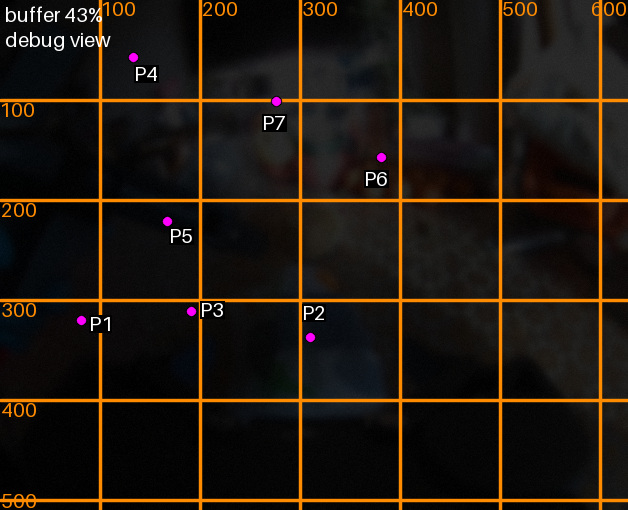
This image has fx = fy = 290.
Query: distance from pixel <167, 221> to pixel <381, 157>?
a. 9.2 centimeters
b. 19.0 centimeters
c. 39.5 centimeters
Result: c
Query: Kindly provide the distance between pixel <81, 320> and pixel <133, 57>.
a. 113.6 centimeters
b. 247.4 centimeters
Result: b
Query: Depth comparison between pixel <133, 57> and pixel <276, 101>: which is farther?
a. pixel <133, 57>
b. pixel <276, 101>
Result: a
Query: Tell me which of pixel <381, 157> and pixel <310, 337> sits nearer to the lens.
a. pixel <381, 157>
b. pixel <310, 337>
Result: b
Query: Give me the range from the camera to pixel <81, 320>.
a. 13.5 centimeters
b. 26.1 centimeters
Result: b
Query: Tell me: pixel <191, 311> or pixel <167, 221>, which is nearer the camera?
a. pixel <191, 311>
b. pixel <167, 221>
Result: b
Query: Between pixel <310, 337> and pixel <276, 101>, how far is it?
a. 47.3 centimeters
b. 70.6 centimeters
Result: a
